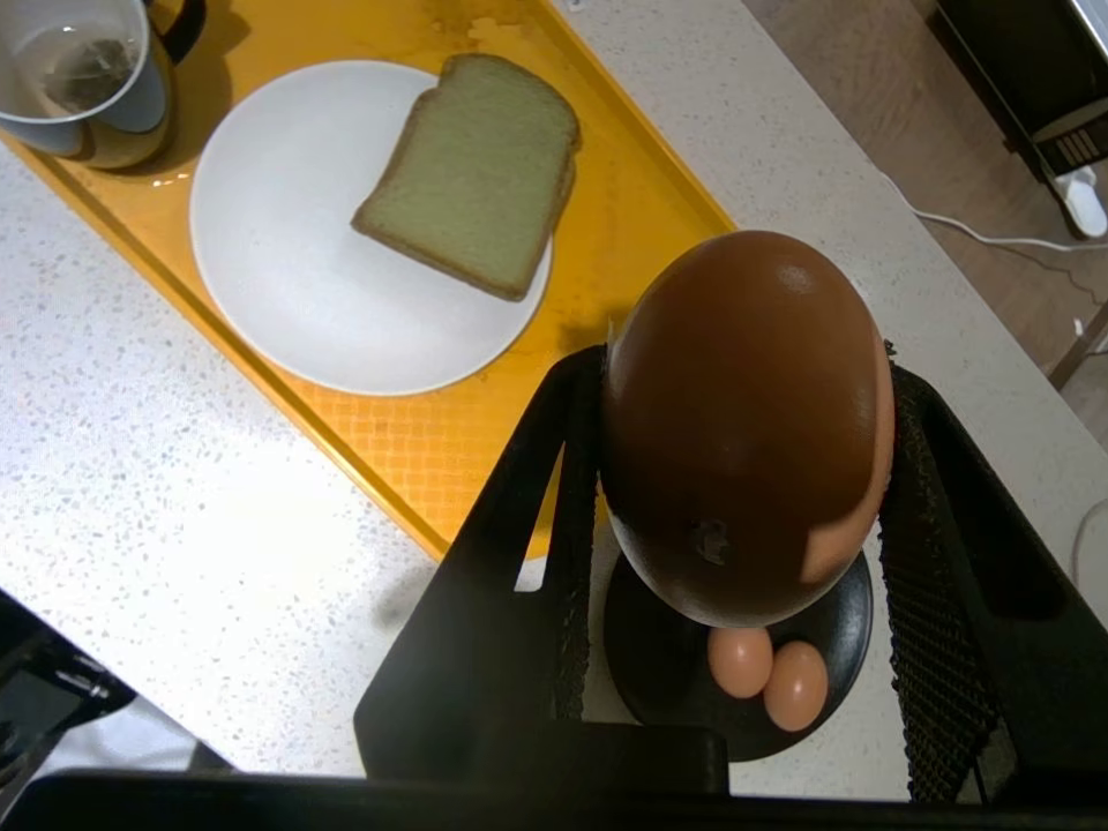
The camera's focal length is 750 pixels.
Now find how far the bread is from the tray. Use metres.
0.162 m
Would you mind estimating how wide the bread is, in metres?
0.099 m
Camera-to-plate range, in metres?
0.436 m
